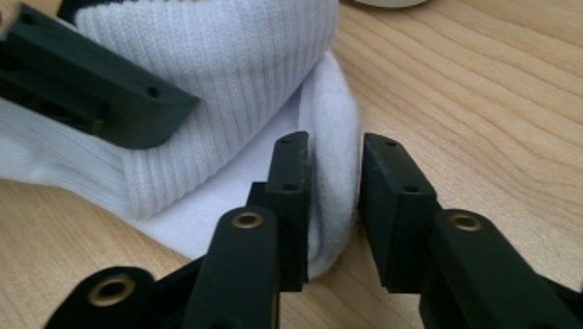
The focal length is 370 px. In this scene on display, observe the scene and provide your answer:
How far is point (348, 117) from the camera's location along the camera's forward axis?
0.10 meters

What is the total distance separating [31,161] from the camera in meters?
0.13

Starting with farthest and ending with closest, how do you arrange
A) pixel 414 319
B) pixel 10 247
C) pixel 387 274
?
pixel 10 247
pixel 414 319
pixel 387 274

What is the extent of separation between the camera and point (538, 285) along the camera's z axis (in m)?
0.05

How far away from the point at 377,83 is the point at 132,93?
0.09 m

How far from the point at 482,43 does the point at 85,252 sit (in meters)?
0.16

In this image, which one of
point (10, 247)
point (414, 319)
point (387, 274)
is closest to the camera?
point (387, 274)

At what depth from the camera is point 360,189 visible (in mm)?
95

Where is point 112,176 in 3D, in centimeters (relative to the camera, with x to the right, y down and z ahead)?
(-5.9, 0.4, 12.3)

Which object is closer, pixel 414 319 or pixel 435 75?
pixel 414 319

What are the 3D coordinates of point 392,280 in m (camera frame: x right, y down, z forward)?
(0.021, 0.024, 0.076)

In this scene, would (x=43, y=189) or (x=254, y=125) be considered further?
(x=43, y=189)

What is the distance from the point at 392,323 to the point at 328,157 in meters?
0.05

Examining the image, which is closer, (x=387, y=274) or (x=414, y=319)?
(x=387, y=274)

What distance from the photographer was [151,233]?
0.12m

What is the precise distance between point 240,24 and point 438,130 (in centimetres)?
7.7

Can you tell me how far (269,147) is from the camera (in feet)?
0.37

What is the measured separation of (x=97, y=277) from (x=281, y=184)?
0.114 ft

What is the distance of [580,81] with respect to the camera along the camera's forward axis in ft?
0.41

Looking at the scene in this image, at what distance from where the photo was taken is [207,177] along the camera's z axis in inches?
4.14

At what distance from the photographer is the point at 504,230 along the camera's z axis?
107 mm

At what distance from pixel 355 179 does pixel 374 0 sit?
0.293ft

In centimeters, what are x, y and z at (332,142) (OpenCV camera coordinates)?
(1.0, -0.6, 9.2)
